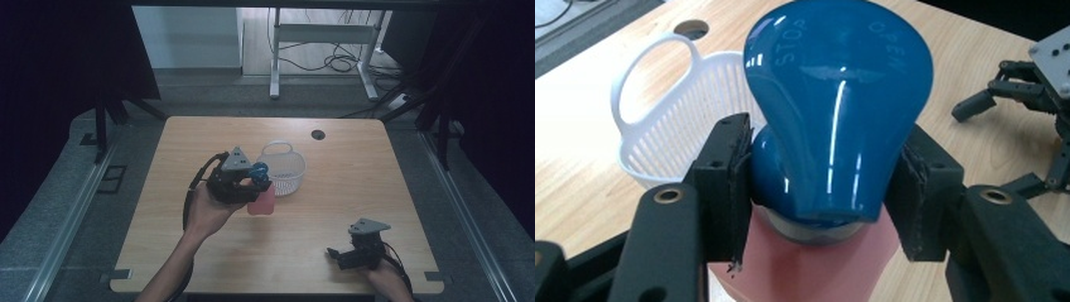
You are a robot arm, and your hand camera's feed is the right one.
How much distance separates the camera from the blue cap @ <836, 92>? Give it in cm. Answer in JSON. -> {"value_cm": 7}
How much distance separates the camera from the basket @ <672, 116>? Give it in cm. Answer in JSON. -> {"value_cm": 28}
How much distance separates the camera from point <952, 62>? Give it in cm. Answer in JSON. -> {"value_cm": 43}
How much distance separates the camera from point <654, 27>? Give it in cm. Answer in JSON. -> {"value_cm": 47}
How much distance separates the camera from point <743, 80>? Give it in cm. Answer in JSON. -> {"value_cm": 31}
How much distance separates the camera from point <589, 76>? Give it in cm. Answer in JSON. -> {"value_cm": 41}
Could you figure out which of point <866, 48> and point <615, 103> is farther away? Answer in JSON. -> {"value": "point <615, 103>"}
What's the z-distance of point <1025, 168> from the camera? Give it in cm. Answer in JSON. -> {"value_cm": 34}
